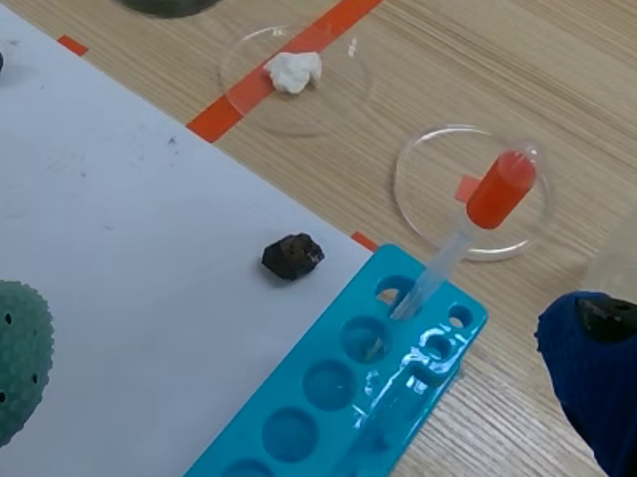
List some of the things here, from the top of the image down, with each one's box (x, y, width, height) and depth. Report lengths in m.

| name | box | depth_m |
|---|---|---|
| clear petri dish | [220, 25, 153, 110] | 0.372 |
| white cotton ball | [264, 52, 58, 42] | 0.356 |
| clear petri dish | [393, 124, 160, 137] | 0.352 |
| red-capped plastic pipette | [390, 149, 147, 171] | 0.160 |
| dark rock | [261, 234, 64, 47] | 0.294 |

